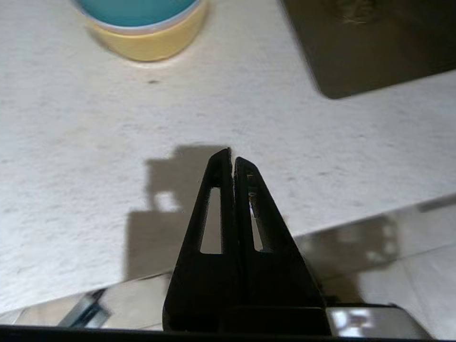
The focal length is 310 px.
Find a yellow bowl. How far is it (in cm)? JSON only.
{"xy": [151, 46], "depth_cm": 25.9}
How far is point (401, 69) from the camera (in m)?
0.269
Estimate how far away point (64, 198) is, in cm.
25.2
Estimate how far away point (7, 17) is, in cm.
31.0
